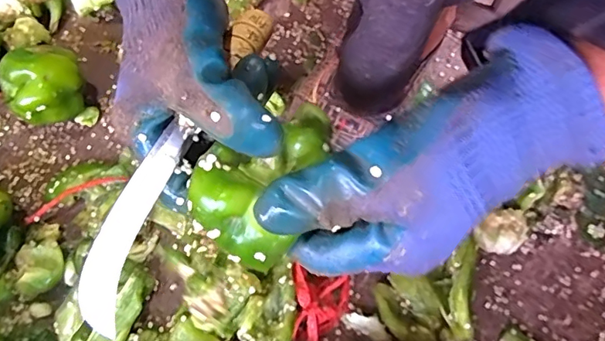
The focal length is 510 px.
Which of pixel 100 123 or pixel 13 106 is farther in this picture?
pixel 100 123

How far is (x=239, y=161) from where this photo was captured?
25.7 centimetres

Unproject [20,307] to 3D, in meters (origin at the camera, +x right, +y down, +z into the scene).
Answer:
(-0.226, 0.111, 0.380)

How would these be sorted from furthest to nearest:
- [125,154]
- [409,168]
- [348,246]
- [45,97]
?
[125,154], [45,97], [348,246], [409,168]

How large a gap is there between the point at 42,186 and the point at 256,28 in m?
0.264

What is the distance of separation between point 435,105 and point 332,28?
0.342m

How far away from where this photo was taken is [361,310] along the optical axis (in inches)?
17.23

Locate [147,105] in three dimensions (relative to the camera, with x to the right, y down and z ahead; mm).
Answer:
(-79, -33, 247)

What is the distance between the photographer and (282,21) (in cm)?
53.6

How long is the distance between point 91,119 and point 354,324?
294 millimetres

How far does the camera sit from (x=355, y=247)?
0.808ft

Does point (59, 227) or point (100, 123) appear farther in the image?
point (100, 123)

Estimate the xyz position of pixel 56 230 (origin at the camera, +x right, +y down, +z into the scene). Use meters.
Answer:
(-0.210, 0.053, 0.406)

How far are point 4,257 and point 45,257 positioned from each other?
0.106 ft

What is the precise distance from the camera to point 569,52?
222 mm

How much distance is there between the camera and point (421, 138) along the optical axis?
0.220 m

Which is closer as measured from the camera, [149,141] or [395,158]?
[395,158]

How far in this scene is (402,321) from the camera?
0.430 meters

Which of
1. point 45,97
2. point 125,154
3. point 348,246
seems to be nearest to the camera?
point 348,246

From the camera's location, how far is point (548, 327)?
0.463 m

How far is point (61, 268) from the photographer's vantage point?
383mm

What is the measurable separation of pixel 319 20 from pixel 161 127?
0.335m

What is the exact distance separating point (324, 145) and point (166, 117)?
3.28 inches
